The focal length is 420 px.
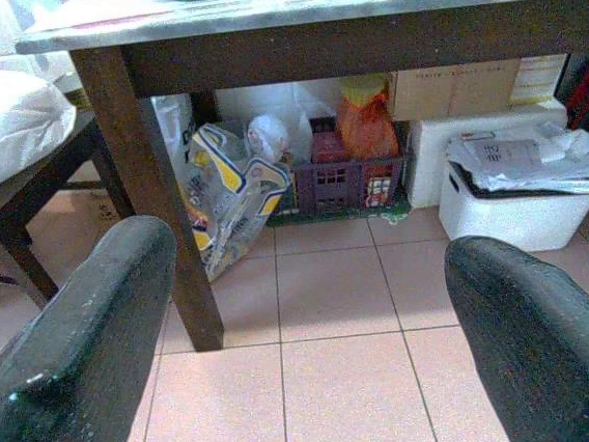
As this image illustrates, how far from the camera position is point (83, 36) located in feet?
1.44

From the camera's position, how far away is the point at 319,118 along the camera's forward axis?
1.23 metres

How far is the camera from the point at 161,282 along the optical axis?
0.09 meters

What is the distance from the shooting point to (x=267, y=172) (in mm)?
1037

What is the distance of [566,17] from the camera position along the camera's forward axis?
0.49m

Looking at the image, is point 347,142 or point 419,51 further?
point 347,142

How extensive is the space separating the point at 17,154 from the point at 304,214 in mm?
697

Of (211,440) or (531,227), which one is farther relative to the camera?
(531,227)

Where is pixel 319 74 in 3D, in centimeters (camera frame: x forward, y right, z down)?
(51.2, 3.1, -17.9)

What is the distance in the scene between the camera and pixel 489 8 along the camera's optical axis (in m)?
0.47

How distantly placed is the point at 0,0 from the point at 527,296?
4.153 ft

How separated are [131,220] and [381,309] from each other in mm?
912

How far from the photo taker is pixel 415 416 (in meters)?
0.78

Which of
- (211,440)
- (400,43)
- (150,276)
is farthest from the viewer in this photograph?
(211,440)

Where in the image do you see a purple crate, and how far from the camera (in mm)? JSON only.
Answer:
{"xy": [352, 173], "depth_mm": 1110}

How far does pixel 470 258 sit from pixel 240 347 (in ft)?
2.85

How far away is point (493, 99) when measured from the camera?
101.5 centimetres

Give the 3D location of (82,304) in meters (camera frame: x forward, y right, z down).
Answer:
(0.064, -0.032, 0.013)
